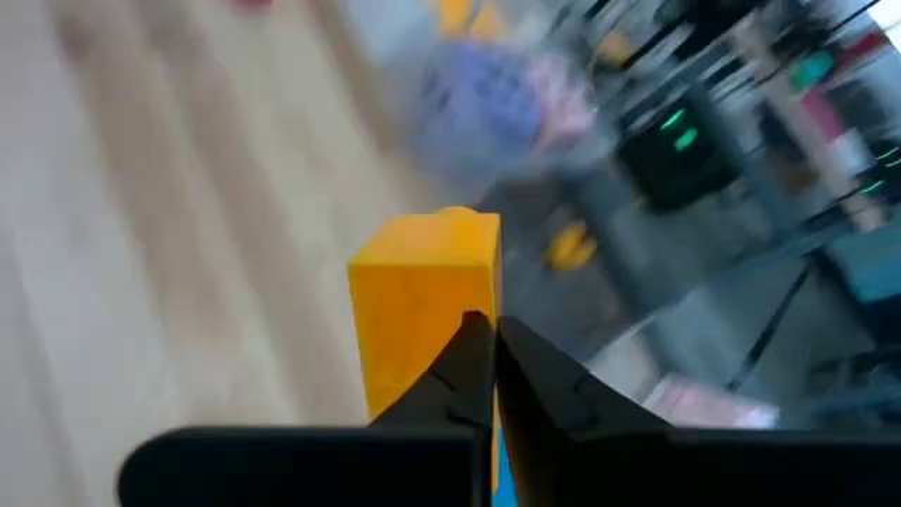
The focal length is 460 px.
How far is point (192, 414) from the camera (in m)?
0.214
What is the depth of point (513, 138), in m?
0.357
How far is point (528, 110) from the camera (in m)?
0.363
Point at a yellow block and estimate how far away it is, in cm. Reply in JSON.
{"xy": [424, 272], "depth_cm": 10.1}
